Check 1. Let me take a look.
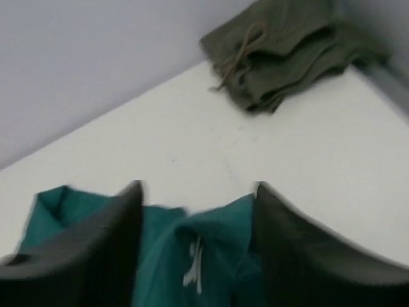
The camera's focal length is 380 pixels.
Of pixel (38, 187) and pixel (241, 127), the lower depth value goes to pixel (241, 127).
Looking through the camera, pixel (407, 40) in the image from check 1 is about 48.7 centimetres away.
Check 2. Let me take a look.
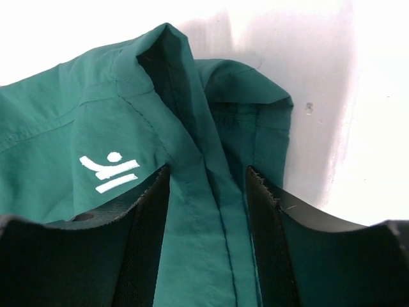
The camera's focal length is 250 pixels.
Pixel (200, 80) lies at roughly 13.1 centimetres from the camera.
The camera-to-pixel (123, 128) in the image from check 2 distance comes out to 13.2 centimetres.
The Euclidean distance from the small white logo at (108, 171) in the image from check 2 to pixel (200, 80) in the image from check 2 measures 7.3 centimetres.
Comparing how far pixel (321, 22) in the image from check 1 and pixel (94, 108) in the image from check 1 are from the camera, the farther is pixel (94, 108) in the image from check 1.
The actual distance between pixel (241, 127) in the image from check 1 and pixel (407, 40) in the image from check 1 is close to 24.1 centimetres.
